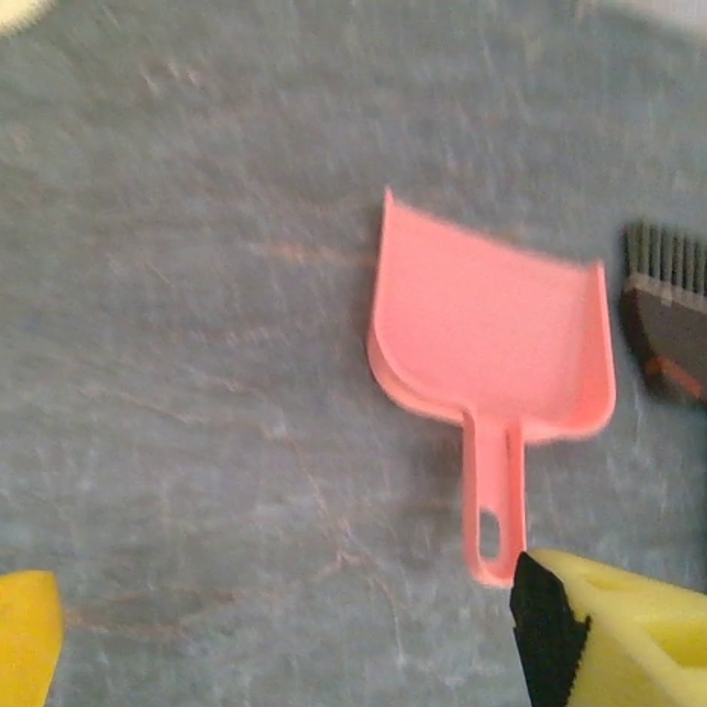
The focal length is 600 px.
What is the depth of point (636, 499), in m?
0.328
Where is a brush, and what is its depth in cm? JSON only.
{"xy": [694, 299], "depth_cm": 36.1}
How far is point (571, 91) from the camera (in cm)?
41.9
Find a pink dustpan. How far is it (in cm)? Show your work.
Pixel: (490, 333)
Edges: (378, 381), (612, 410)
Size in pixels = sqrt((612 - 378)^2 + (410 - 381)^2) = 236 px
Actual size: about 12.3 cm
Depth = focal length * actual size / size in pixels = 600 * 12.3 / 236 = 31.3 cm
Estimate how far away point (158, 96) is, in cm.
34.4
